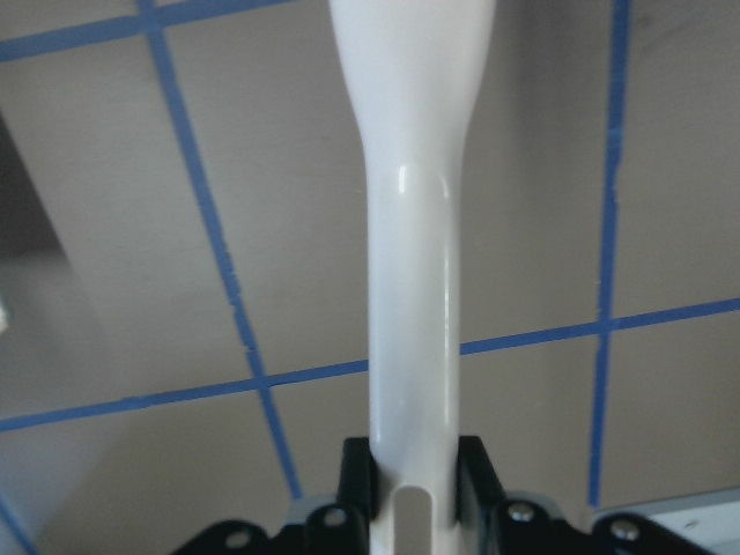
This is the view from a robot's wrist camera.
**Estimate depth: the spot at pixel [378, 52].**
12.6 cm, roughly.

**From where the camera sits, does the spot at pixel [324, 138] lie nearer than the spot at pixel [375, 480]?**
No

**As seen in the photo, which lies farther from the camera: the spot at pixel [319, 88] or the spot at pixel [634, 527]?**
That's the spot at pixel [319, 88].

